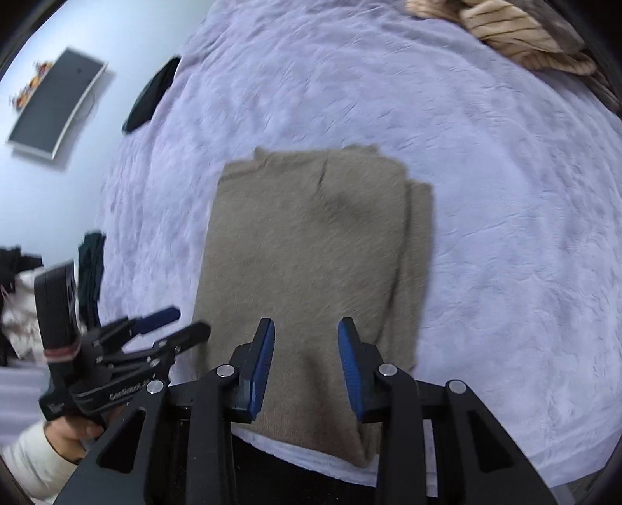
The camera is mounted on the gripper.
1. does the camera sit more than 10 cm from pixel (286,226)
yep
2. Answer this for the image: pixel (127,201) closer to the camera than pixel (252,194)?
nope
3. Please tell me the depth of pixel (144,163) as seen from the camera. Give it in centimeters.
43.6 cm
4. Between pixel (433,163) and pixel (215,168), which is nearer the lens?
pixel (433,163)
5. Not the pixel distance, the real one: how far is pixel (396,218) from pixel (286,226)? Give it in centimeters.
9.0 cm
